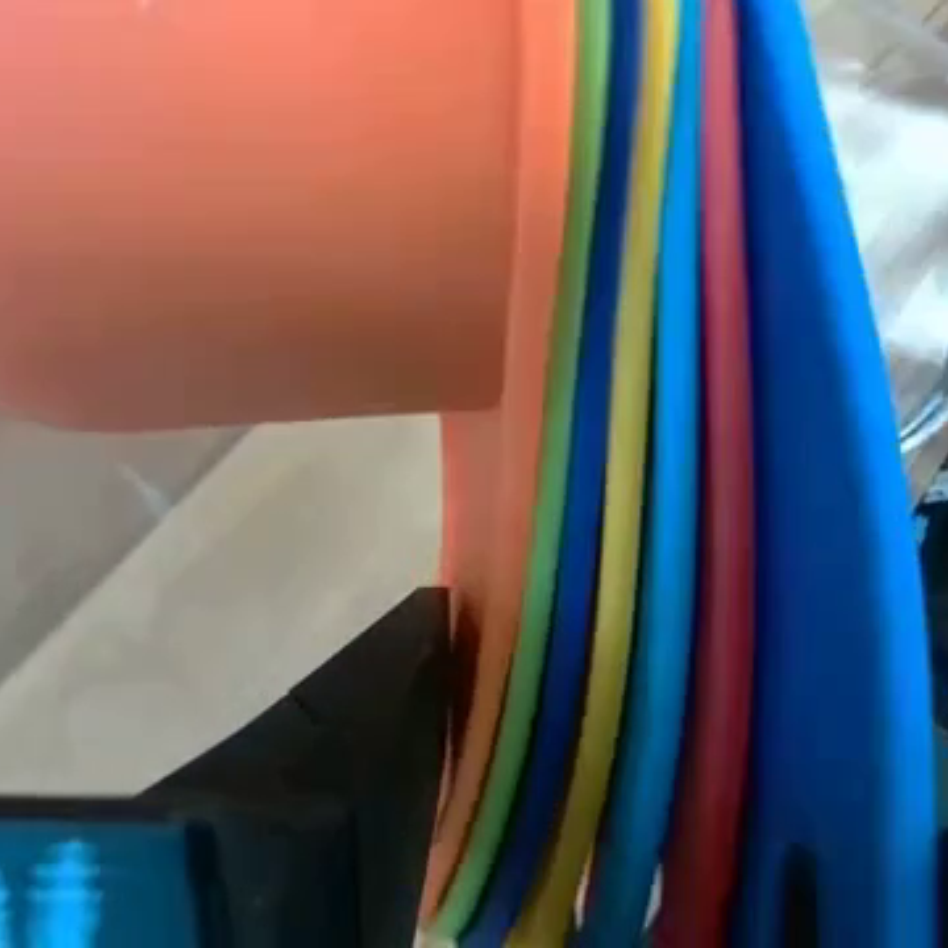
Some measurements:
- left-right and up-down from the gripper's centerline to the nested measuring cups at (638, 451) (m): right by 0.003 / up by 0.033
- camera depth of the nested measuring cups at (638, 451) (m): 0.071
